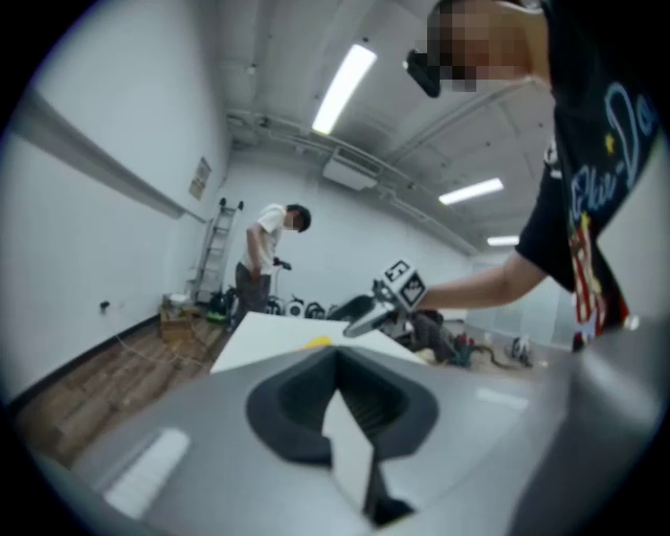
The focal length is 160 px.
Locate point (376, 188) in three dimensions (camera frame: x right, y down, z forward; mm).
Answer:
(1025, -2048, 3792)

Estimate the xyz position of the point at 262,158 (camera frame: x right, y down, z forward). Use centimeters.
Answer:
(-153.1, -223.7, 267.9)

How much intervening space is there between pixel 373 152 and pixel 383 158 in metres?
0.271

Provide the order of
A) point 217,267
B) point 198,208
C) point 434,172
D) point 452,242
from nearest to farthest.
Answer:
1. point 198,208
2. point 217,267
3. point 434,172
4. point 452,242

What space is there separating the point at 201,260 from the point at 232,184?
153.9 cm

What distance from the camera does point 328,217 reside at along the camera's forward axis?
10.885 feet

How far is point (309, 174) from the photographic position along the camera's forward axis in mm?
3094

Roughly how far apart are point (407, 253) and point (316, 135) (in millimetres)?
3656

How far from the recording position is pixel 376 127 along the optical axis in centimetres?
214.2

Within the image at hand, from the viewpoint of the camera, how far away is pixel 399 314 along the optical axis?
0.314m

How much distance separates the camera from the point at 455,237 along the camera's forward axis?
4.519m

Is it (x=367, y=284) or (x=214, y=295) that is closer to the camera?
(x=214, y=295)

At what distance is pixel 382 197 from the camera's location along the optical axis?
3342 mm

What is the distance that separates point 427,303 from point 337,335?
0.454 meters

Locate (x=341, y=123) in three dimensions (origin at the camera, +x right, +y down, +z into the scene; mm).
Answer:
(85, -2536, 2188)

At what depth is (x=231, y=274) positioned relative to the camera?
2590mm

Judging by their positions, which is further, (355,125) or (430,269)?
(430,269)

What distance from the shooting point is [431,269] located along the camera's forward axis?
4661 millimetres

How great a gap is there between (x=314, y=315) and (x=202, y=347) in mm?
1812

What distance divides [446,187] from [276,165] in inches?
171.59

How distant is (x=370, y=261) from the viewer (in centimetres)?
375.1

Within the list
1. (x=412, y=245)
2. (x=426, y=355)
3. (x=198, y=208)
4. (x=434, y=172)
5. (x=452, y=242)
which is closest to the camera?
(x=426, y=355)

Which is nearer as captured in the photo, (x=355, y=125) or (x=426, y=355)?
(x=426, y=355)
